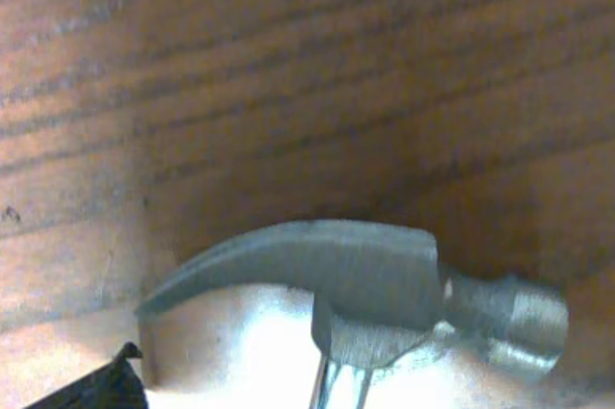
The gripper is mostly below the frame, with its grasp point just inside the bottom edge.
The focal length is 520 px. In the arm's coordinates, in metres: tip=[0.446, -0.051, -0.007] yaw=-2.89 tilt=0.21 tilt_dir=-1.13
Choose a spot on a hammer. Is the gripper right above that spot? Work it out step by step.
Hammer: at (394, 301)
Spot straight below the gripper: (381, 388)
Gap right in the picture ≈ 0.003 m
Gap up in the picture ≈ 0.022 m
Picture right, in the arm's axes = (cos(yaw), sin(yaw)) = (cos(-2.89), sin(-2.89)) = (-0.969, -0.249)
Picture up, in the arm's axes = (-sin(yaw), cos(yaw)) = (0.249, -0.969)
Move = gap right × picture right + gap up × picture up = 0.003 × (-0.969, -0.249) + 0.022 × (0.249, -0.969) = (0.003, -0.022) m
Goal = tip + move = (0.446, -0.051) + (0.003, -0.022) = (0.449, -0.073) m
Length of the move = √(0.003² + (-0.022)²) = 0.022 m
Lined up (within 0.02 m)? 0.022 ≥ 0.02, so no
